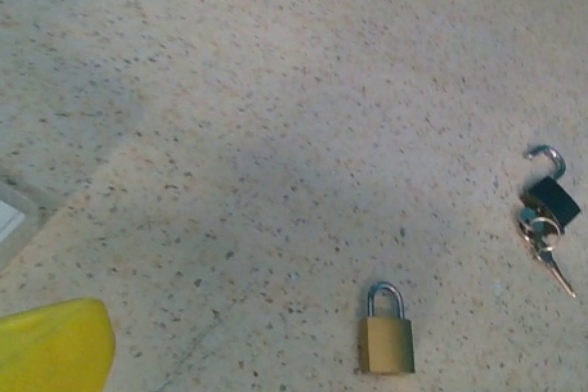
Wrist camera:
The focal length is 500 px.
[request] Would turning the camera right reduce the error in centring the brass padlock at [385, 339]?
[reply] yes
[request] Should someone behind the camera, looking the same way, grab the brass padlock with their left or right hand if they want to reach across their body?
[reply] left
